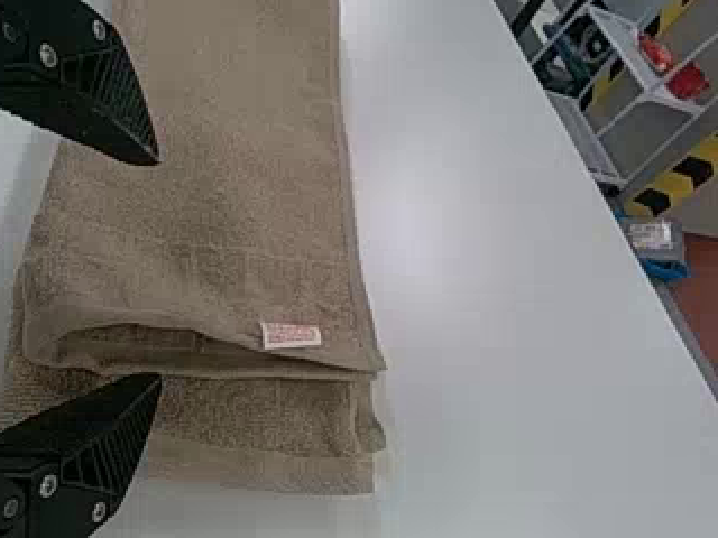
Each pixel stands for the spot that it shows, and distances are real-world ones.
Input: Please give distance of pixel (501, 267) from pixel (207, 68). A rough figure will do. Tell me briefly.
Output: Close to 26cm.
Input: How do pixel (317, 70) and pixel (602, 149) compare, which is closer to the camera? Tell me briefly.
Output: Pixel (317, 70) is the nearer one.
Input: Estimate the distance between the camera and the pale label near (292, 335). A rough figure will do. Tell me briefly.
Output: Depth: 25cm.
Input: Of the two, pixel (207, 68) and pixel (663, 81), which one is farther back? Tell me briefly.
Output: Pixel (663, 81) is further away.
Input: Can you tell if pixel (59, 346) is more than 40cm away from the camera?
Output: no
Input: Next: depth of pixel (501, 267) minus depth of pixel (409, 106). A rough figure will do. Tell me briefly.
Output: Estimated -7cm.
